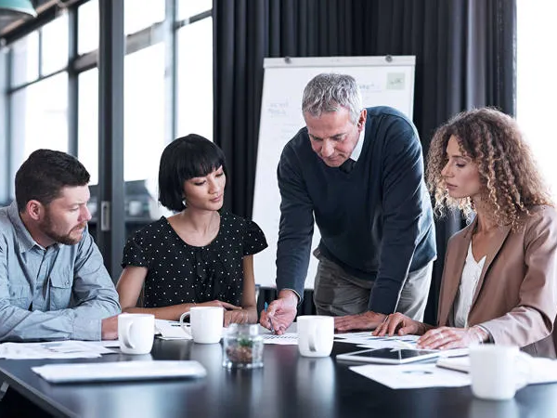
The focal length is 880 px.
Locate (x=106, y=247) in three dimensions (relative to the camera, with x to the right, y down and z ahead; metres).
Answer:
(-0.93, 0.21, 4.70)

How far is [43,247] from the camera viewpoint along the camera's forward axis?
2231mm

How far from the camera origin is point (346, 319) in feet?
7.07

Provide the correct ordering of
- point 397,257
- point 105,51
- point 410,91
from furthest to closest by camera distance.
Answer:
point 105,51 > point 410,91 > point 397,257

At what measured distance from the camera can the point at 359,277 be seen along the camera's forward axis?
2731 millimetres

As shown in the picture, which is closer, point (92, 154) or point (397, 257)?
point (397, 257)

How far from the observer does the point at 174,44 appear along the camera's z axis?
533 centimetres

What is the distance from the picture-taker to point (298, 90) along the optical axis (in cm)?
417

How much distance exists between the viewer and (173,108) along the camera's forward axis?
527cm

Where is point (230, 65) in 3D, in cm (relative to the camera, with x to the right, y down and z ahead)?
(-24, -72, 442)

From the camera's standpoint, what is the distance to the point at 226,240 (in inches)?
104

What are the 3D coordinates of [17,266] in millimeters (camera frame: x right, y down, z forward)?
(-651, 142, 2176)

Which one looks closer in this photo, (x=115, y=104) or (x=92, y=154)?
(x=115, y=104)

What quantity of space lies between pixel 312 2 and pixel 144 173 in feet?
5.06

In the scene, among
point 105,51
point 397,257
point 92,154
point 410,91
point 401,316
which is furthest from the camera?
point 92,154

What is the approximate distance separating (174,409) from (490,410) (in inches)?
16.6

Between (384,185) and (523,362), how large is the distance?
1.21 metres

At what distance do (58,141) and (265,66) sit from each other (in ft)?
12.6

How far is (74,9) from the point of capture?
7.05 metres

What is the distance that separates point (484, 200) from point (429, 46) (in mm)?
2024

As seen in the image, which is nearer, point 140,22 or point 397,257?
point 397,257

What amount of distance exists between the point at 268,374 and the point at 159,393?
235 mm

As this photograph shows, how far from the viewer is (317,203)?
8.60ft
